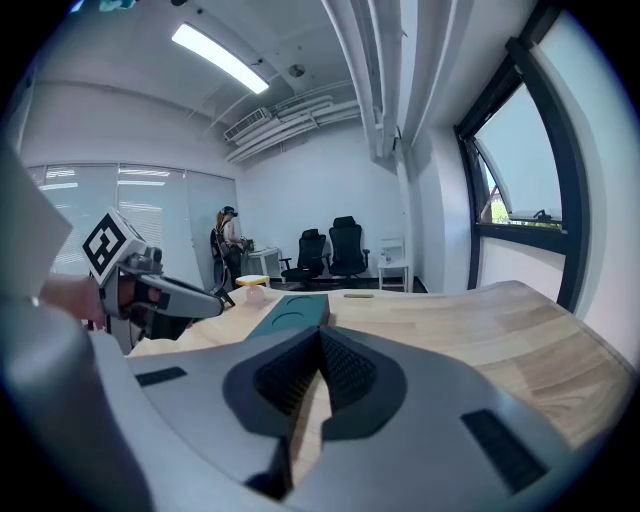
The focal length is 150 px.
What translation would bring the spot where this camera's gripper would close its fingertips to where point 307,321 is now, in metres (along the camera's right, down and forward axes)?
(-0.024, 0.107, 0.227)

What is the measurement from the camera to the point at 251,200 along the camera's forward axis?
9.951ft

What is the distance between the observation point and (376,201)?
226.6cm

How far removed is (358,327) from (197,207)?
10.141ft

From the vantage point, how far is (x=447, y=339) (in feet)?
0.84

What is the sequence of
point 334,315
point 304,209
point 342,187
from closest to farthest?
point 334,315 → point 342,187 → point 304,209

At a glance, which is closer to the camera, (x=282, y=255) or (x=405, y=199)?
(x=405, y=199)

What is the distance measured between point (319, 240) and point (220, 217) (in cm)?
169.5

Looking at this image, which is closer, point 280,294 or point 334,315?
point 334,315

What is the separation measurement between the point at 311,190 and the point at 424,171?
70.95 inches

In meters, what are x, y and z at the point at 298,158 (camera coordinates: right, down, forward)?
(-0.417, -1.778, 2.559)

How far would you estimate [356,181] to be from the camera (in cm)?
231.1

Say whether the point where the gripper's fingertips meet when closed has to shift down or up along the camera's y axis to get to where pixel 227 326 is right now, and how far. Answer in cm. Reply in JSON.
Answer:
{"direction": "down", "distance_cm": 20.5}

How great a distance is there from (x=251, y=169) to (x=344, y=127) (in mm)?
2121

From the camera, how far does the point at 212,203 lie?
247.2 cm

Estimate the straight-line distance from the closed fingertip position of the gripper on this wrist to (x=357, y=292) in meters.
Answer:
0.54

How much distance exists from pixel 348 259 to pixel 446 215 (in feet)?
5.12

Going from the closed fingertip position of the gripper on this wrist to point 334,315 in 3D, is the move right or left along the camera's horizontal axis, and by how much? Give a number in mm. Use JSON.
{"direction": "right", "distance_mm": 51}

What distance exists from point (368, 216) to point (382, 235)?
38.2 cm

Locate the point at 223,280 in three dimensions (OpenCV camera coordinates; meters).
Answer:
(-1.495, 0.426, 2.074)

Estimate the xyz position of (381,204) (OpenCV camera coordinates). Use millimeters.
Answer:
(968, -771, 2249)

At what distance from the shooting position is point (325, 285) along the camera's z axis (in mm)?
2574

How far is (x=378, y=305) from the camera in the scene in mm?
477

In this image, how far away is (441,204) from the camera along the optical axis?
107.8 centimetres

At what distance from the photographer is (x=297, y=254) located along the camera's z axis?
2898 mm

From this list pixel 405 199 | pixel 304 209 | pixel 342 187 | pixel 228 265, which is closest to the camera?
pixel 405 199

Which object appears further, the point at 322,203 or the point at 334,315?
the point at 322,203
